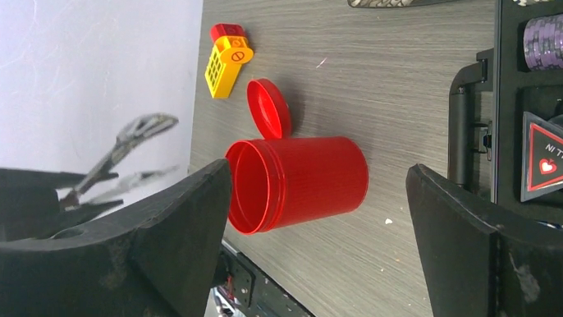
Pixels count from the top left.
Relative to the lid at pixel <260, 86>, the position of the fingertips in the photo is lower.
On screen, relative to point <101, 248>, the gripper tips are higher.
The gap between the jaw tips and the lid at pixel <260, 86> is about 44.2 centimetres.
